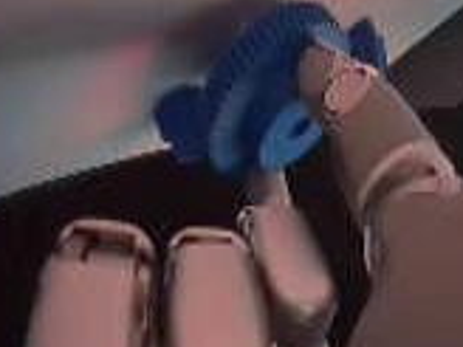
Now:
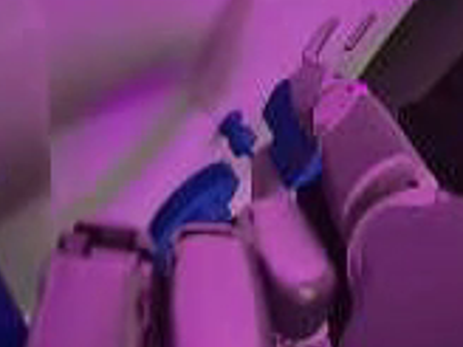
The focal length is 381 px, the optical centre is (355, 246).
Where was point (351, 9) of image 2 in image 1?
out of view
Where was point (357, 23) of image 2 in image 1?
out of view
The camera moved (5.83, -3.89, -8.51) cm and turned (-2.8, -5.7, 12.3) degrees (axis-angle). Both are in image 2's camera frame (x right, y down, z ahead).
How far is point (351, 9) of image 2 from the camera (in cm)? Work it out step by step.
Match in image 1: out of view, so can't triangulate
Depth by eye ≈ 16.7 cm
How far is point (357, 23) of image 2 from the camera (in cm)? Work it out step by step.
Match in image 1: out of view, so can't triangulate
Depth by eye ≈ 18.3 cm
